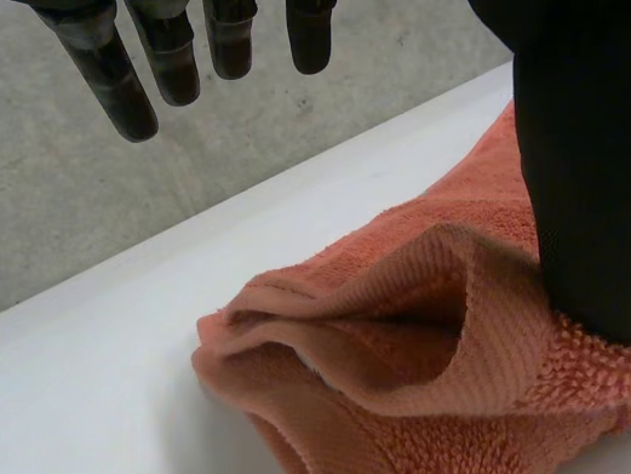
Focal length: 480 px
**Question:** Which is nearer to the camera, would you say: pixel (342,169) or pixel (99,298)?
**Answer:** Closer: pixel (99,298)

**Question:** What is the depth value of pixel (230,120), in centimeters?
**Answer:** 64.7 cm or so.

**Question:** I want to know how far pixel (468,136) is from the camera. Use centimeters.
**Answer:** Roughly 60.1 cm.

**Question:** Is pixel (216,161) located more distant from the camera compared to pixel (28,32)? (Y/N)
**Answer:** Y

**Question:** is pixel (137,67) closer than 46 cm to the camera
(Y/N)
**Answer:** N

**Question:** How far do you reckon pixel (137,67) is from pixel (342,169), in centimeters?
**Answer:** Estimated: 27.8 cm.

